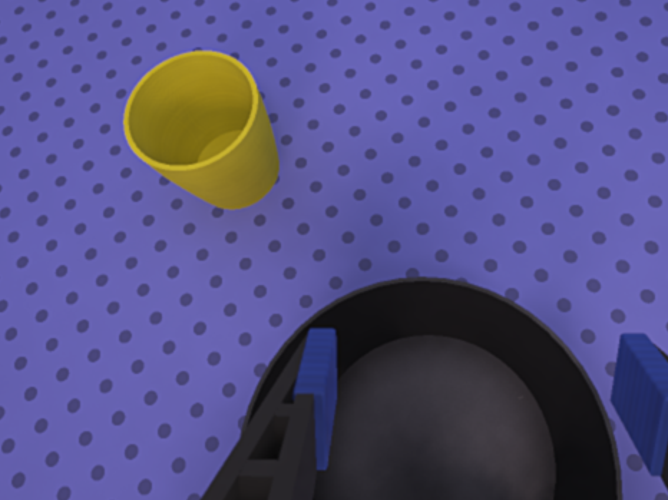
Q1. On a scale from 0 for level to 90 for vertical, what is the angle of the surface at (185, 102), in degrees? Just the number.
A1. 84

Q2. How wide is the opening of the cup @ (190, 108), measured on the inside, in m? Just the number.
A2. 0.05

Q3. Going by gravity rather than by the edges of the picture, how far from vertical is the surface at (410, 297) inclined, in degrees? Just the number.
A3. 2

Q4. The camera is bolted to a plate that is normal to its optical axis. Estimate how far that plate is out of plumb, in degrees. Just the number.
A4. 69

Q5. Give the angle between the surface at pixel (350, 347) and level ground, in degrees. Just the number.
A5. 83

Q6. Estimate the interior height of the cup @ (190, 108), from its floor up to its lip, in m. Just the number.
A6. 0.05

